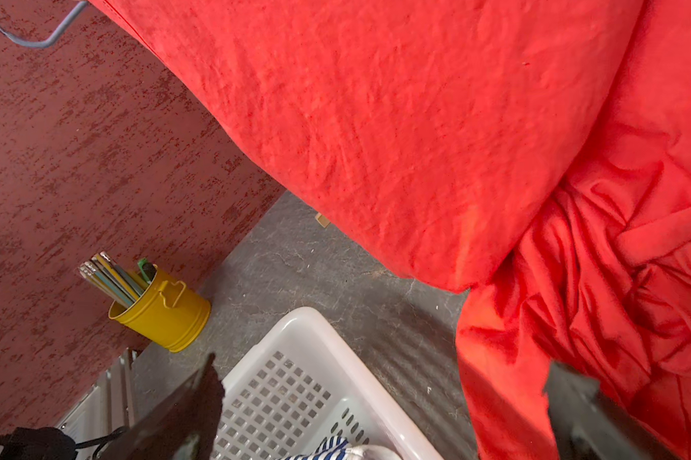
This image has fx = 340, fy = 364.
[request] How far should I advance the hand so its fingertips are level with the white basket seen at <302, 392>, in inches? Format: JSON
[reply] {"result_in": 6.4}
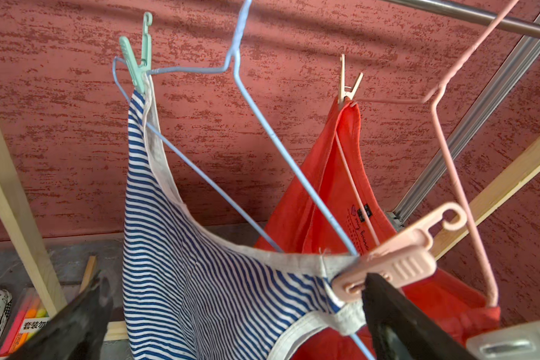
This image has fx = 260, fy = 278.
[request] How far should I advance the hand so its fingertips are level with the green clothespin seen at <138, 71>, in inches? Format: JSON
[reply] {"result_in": 7.6}
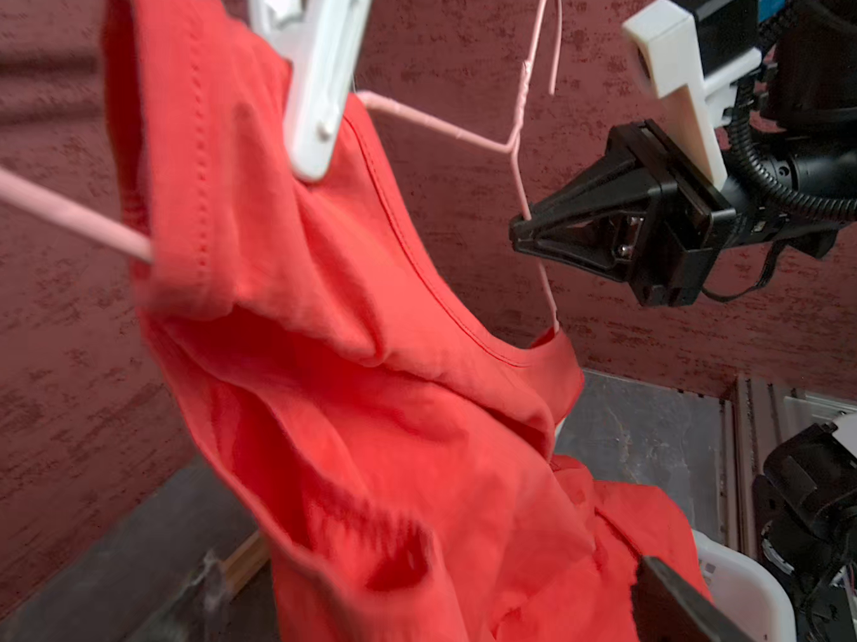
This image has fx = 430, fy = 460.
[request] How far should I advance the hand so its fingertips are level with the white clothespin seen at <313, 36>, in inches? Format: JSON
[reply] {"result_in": 3.1}
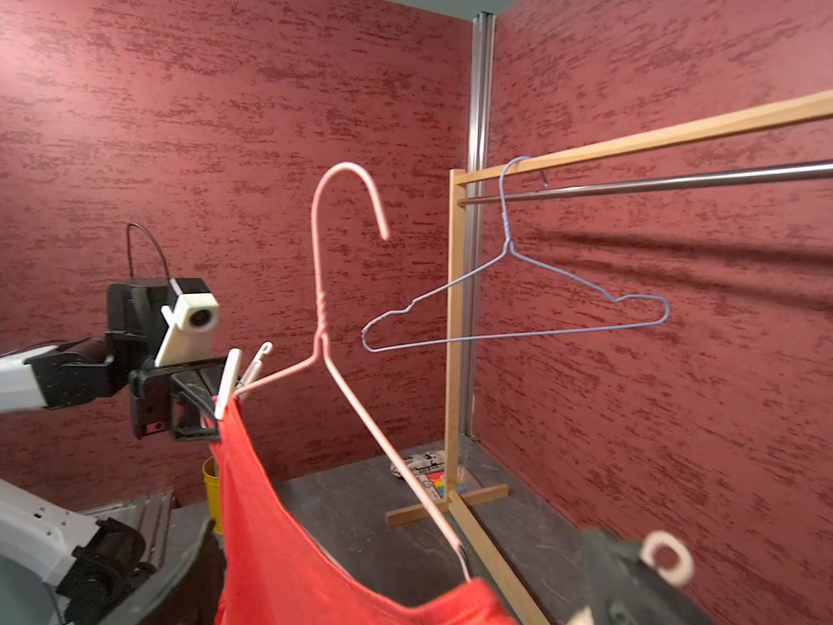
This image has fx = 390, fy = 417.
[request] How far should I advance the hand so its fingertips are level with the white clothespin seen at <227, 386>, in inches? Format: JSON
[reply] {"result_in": 8.8}
